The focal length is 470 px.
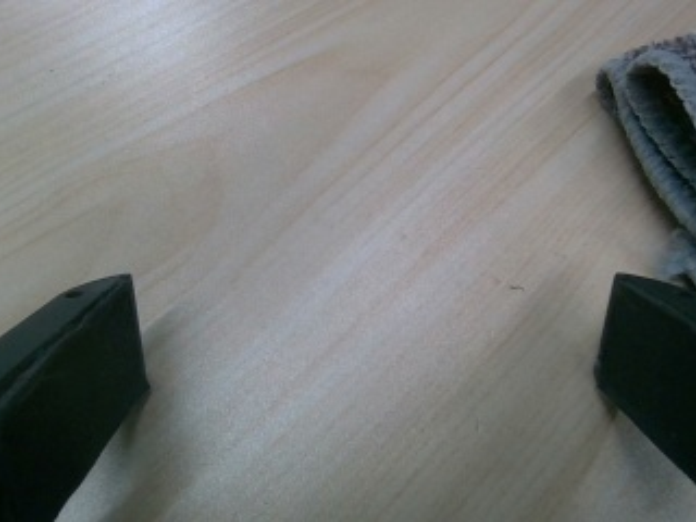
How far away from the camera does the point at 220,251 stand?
0.110 meters

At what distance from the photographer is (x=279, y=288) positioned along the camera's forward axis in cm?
10.7

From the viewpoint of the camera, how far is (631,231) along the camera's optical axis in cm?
11.9

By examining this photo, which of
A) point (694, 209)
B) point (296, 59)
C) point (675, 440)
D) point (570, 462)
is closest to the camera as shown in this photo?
point (675, 440)

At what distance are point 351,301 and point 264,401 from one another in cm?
2.9

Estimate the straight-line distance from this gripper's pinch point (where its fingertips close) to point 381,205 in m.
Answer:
0.022

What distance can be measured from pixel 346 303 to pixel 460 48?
0.297ft

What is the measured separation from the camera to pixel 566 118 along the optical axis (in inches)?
5.30

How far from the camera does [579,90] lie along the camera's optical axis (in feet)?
0.459

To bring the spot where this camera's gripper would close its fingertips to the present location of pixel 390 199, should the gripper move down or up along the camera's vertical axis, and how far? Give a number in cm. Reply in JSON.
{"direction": "up", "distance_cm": 2.3}

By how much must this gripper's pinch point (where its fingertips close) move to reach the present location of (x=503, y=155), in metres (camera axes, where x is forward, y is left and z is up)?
(0.014, -0.038, 0.036)

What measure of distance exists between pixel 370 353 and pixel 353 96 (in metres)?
0.074

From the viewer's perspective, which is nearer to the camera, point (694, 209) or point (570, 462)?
point (570, 462)

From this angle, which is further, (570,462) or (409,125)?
(409,125)

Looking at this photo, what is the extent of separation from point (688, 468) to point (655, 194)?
3.04 inches

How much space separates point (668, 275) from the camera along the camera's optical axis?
11.4 centimetres

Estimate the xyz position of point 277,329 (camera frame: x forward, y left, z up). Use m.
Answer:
(0.103, 0.016, -0.015)

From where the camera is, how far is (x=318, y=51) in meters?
0.142

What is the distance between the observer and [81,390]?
65 mm

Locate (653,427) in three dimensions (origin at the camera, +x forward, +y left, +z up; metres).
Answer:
(0.077, -0.049, -0.027)

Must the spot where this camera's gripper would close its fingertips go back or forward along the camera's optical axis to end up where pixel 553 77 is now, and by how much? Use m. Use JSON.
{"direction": "forward", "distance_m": 0.028}

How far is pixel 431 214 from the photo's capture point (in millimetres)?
118

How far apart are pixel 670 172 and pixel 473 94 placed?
5.4cm

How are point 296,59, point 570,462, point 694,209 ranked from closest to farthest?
point 570,462 < point 694,209 < point 296,59

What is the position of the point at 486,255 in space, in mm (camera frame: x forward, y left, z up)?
(114, -33, 1)

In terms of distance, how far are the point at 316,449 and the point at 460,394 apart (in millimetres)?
31

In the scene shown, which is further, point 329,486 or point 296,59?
point 296,59
